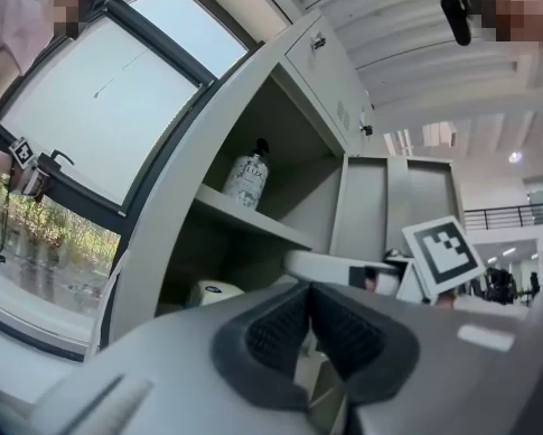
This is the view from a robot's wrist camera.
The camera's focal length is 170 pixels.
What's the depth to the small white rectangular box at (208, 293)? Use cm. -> 24
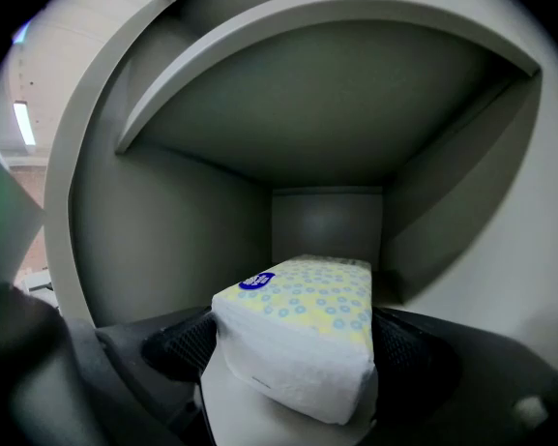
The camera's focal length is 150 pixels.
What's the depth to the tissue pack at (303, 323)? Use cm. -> 5
